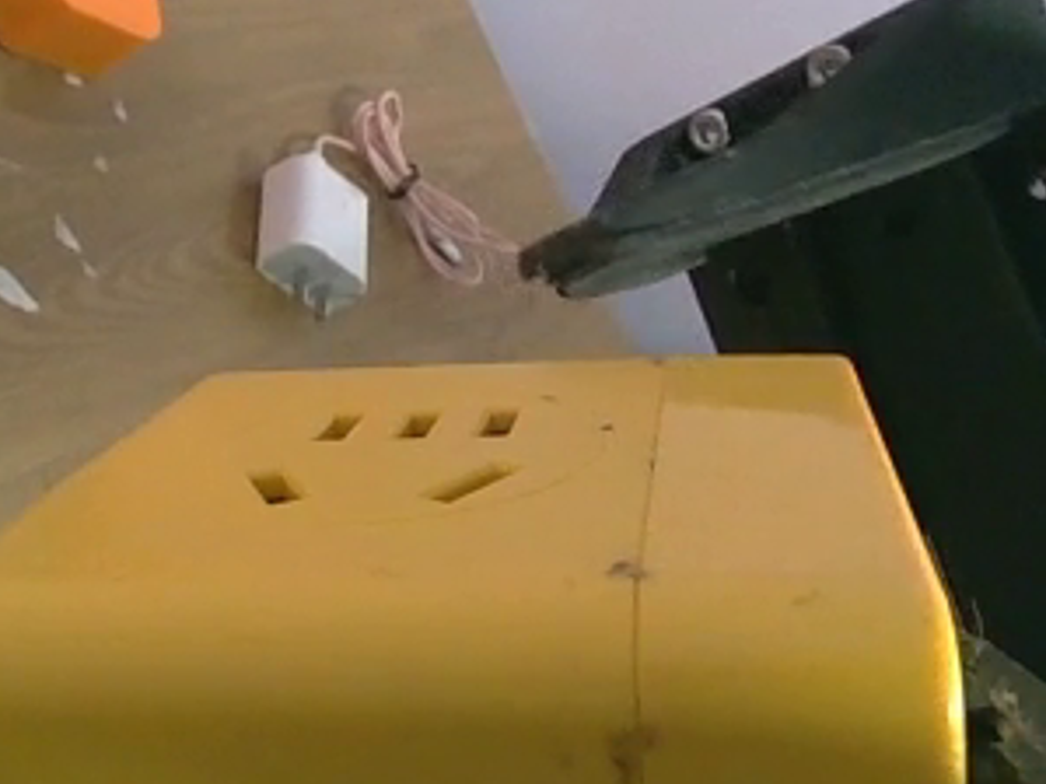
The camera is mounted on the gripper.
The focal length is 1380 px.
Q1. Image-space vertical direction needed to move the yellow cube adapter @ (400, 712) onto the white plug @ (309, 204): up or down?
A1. up

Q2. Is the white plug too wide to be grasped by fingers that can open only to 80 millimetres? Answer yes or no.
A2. no

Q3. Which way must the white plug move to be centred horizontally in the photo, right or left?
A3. right

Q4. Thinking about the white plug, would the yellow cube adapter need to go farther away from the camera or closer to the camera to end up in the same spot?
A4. farther

